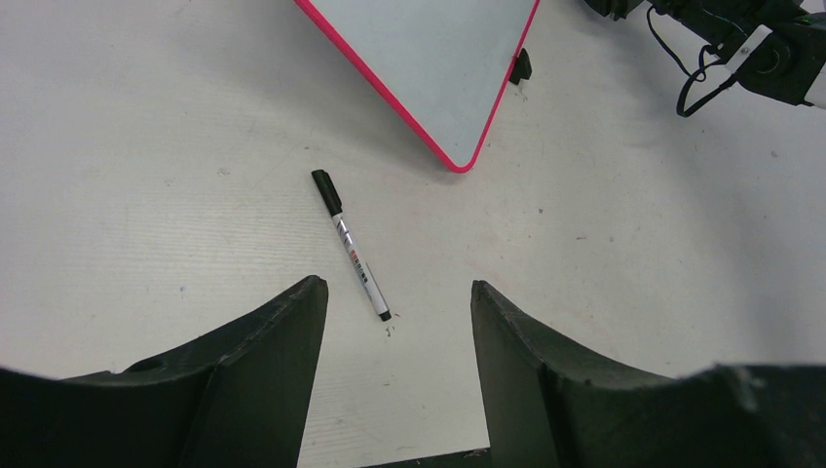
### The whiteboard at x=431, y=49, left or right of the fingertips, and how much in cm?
2.0 cm right or so.

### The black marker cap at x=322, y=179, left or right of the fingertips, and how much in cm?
7.2 cm left or so.

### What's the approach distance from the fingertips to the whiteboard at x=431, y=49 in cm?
Approx. 27.6 cm.

